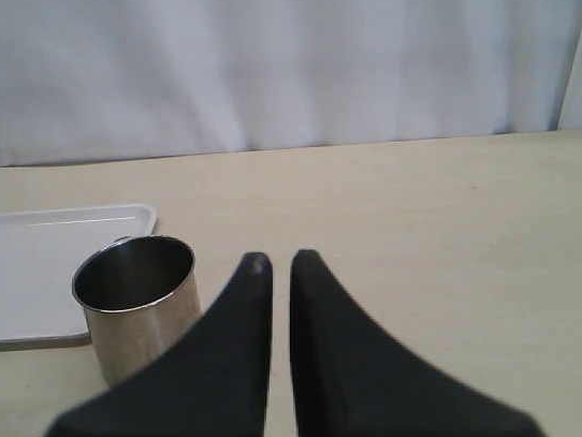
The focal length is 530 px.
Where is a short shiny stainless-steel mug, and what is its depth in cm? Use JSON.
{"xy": [136, 289], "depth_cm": 40.9}
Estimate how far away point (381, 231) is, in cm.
51.9
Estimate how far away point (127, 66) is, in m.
0.677
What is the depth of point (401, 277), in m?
0.453
